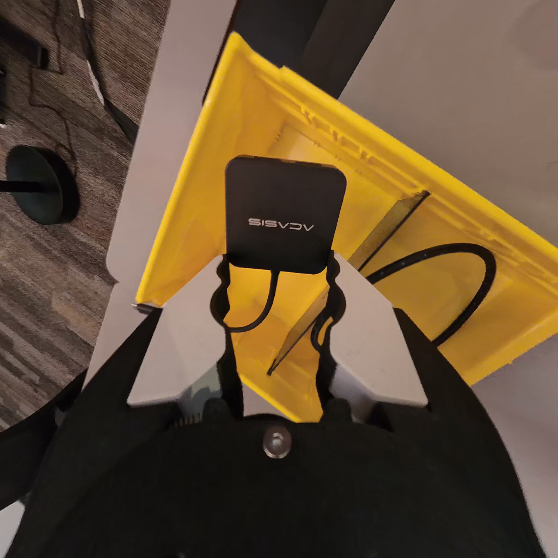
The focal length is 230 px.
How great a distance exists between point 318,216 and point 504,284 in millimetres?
210

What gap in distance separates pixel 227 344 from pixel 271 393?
0.163 metres

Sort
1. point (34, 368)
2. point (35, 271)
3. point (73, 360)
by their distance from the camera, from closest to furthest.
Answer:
point (35, 271), point (73, 360), point (34, 368)

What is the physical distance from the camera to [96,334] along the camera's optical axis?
153.1 cm

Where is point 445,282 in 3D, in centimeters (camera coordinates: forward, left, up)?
(23.1, -16.5, -0.3)

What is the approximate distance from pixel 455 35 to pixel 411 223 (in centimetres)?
13.9

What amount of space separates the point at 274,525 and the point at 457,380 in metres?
0.058

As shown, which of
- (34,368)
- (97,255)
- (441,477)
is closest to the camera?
(441,477)

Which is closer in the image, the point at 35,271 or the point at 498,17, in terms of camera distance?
the point at 498,17

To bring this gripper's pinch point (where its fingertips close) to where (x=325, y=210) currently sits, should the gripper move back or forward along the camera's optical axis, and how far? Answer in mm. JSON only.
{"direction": "back", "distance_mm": 26}

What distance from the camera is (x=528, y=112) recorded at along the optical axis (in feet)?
0.587

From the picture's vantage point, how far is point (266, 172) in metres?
0.117

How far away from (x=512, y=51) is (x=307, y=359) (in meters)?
0.309

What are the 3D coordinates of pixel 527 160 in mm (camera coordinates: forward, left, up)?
(188, -199, 95)

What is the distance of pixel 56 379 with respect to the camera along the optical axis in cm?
185.9

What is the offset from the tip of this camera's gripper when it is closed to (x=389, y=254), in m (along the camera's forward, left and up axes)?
(0.086, -0.112, 0.009)

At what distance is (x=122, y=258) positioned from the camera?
0.343 m

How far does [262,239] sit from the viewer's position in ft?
0.440

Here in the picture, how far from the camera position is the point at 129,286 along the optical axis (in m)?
0.358

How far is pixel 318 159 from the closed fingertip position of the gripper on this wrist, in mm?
132

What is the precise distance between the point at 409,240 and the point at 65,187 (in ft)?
5.014

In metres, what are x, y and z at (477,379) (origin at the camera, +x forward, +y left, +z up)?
(0.203, -0.172, -0.087)

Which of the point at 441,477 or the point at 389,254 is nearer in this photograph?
the point at 441,477

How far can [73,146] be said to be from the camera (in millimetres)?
1122

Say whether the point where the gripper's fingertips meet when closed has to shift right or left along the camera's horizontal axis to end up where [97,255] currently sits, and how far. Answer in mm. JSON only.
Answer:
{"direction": "left", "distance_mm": 1016}

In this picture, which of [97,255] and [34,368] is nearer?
[97,255]

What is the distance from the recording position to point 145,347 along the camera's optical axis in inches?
2.94
